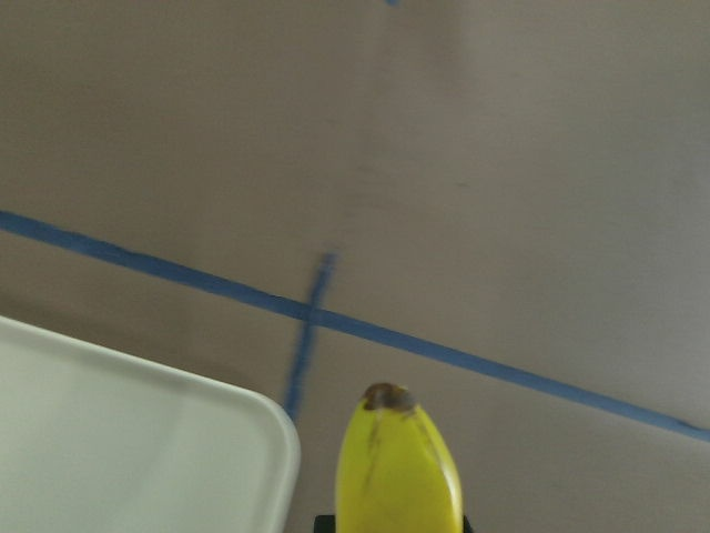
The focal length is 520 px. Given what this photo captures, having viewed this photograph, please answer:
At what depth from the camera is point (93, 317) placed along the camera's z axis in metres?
0.267

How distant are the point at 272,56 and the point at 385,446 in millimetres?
252

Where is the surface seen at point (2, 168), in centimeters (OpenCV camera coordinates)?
(-17.8, -5.1, 25.9)

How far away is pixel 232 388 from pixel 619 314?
270 millimetres

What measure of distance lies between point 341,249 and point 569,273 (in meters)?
0.164

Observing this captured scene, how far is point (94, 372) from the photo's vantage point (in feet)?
0.865

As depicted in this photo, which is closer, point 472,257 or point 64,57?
point 64,57

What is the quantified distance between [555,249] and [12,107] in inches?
13.08

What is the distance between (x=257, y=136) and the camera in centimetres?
29.9

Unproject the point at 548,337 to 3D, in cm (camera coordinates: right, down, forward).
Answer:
(13.0, 4.6, 34.8)

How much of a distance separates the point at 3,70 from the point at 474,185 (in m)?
0.273

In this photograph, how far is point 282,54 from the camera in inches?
12.04

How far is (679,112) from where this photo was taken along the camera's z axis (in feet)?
1.296

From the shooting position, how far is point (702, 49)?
16.03 inches

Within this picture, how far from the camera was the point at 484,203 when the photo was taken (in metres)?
0.340

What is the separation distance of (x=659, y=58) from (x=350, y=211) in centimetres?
28.0

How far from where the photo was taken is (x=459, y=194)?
335 mm

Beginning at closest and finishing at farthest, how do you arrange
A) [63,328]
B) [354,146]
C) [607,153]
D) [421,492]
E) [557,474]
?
1. [421,492]
2. [63,328]
3. [354,146]
4. [557,474]
5. [607,153]

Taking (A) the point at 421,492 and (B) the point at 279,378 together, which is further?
(B) the point at 279,378

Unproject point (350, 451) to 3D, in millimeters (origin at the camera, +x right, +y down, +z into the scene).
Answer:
(-1, 46, 131)

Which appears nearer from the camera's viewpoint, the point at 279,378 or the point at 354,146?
the point at 279,378

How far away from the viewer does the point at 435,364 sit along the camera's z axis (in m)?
0.322

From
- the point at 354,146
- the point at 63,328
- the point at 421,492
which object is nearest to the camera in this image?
the point at 421,492
